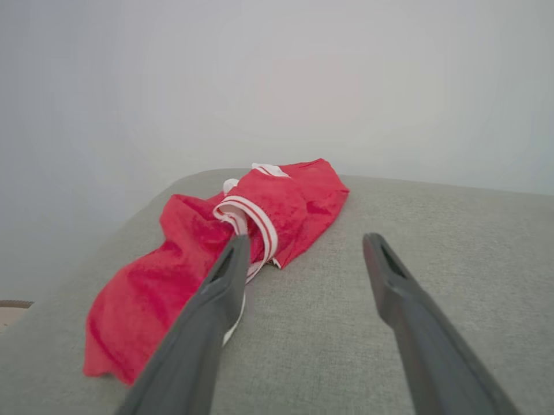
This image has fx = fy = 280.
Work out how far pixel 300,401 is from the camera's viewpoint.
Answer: approx. 19.0 cm
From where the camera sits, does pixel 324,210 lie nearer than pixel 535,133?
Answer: yes
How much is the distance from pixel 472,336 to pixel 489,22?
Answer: approx. 49.8 cm
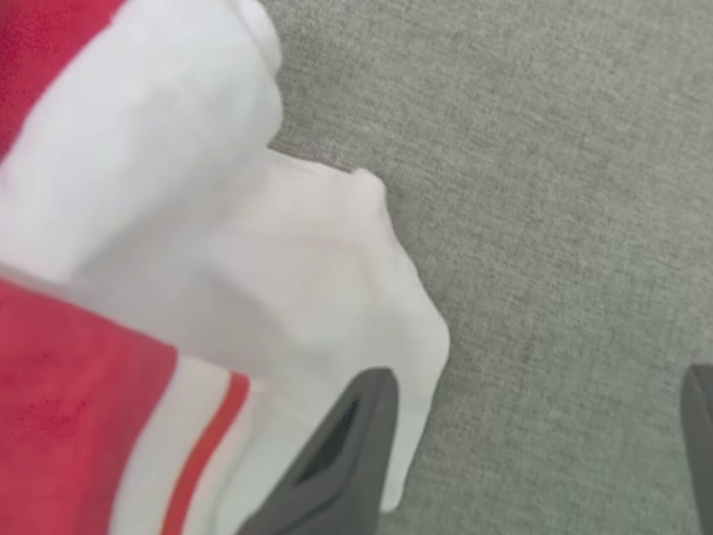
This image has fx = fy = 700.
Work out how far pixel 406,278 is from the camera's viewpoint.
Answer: approx. 16.1 cm
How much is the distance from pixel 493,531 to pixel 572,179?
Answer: approx. 9.1 cm
